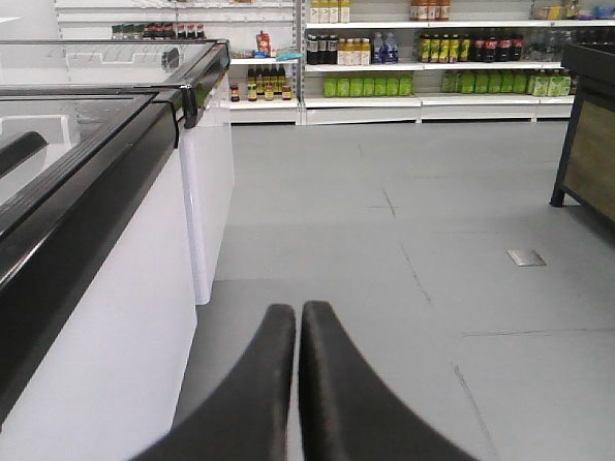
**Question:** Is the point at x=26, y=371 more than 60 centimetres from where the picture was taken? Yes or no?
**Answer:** No.

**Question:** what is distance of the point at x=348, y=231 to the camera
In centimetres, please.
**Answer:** 225.7 centimetres, roughly.

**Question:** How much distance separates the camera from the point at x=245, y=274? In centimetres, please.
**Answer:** Its depth is about 192.8 centimetres.

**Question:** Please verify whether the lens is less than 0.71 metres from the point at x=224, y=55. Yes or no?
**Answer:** No.

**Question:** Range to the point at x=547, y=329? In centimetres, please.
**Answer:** Roughly 164.9 centimetres from the viewpoint.

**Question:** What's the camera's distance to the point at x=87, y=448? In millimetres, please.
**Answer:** 511 millimetres from the camera.

